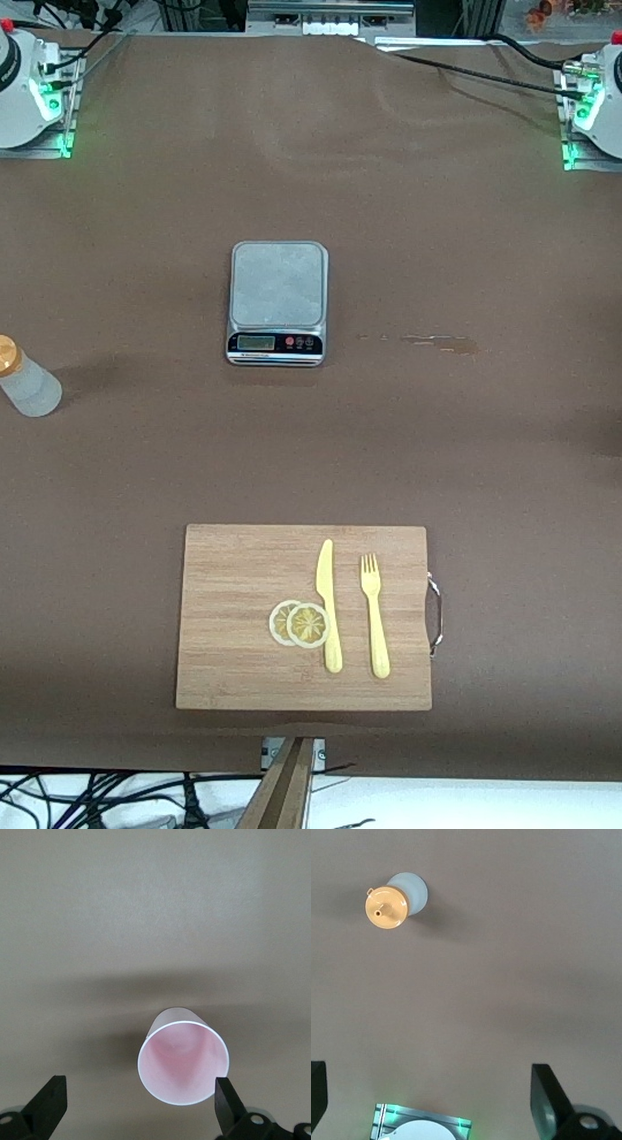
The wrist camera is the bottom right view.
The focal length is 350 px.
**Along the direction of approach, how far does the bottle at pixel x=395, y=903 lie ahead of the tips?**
0.276 m

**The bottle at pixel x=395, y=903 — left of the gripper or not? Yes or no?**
yes

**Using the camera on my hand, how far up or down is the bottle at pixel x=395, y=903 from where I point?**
up: 0.078 m

